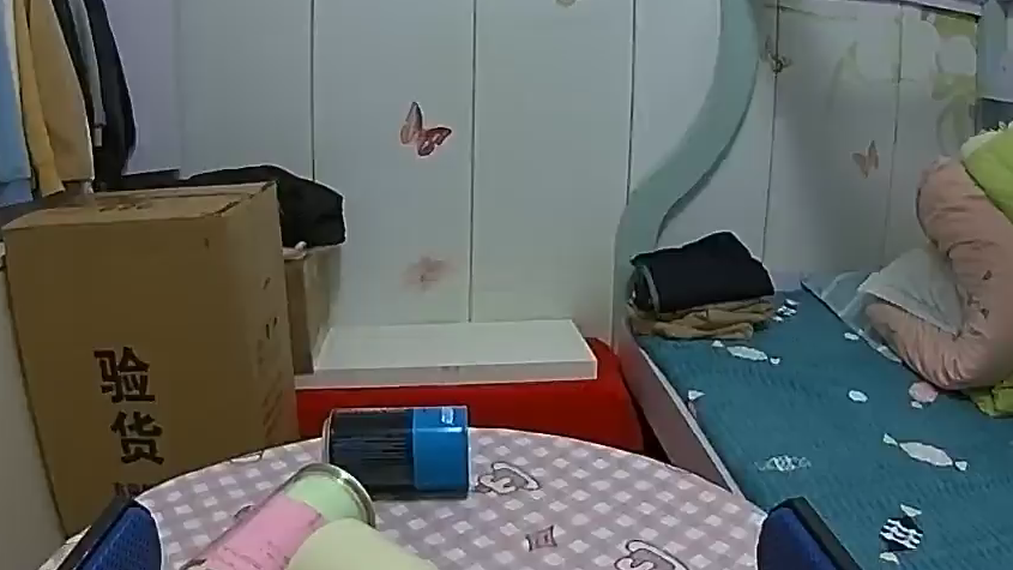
Operator: Suppose a toy car drives from the cardboard box located at (146, 304) straight to the photo's left side. Does it have to cross the middle of the photo?
Robot: no
Operator: Does the cardboard box located at (146, 304) appear somewhere other than left of the photo's centre?
Robot: no
